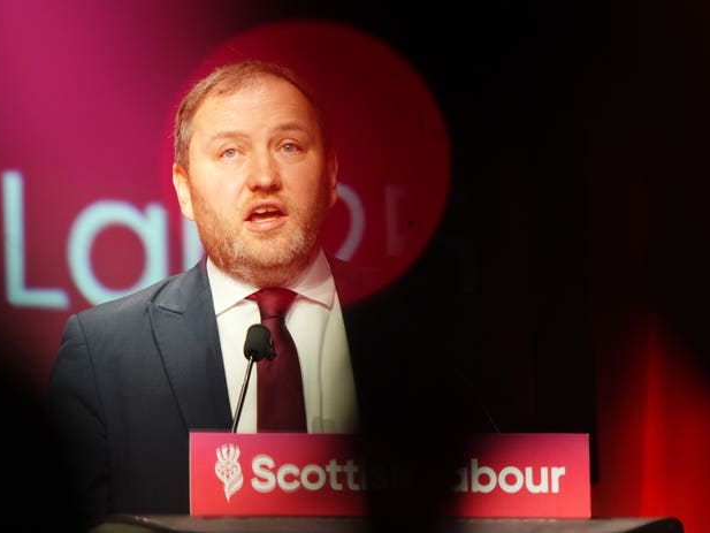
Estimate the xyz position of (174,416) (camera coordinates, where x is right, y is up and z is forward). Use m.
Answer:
(-0.56, -0.46, 6.28)

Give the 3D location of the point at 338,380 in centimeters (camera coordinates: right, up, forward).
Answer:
(-5, -36, 648)

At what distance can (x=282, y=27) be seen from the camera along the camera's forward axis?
6711mm

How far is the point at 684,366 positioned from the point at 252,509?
176 cm

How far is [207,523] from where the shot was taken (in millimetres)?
5675

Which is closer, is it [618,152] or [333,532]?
[333,532]

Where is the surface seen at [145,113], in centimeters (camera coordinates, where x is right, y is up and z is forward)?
(-67, 49, 652)

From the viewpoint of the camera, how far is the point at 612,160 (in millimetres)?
7012

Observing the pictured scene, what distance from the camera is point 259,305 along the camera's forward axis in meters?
6.52

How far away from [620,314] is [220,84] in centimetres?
160

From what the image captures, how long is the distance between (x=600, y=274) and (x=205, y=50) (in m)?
1.55

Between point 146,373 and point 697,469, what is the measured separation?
1.97 metres

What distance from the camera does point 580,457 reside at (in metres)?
6.29

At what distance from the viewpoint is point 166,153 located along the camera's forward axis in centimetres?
653

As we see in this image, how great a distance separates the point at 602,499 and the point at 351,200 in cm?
130

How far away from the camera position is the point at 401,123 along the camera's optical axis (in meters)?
6.82

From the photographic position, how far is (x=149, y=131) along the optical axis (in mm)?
6511

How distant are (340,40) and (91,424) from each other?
1.55 metres

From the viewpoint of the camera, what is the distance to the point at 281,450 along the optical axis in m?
6.23

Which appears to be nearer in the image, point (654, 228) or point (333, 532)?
point (333, 532)
